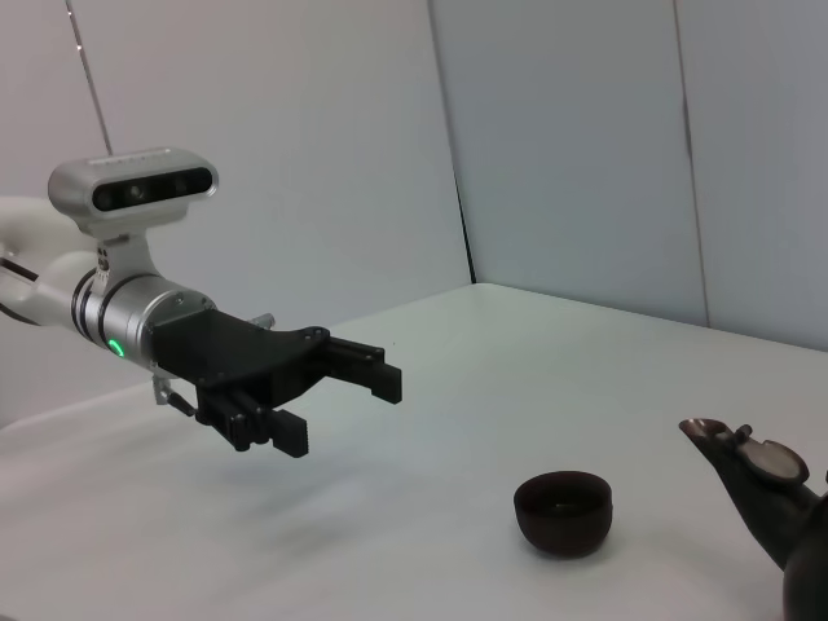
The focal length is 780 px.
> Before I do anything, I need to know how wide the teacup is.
4.8 centimeters
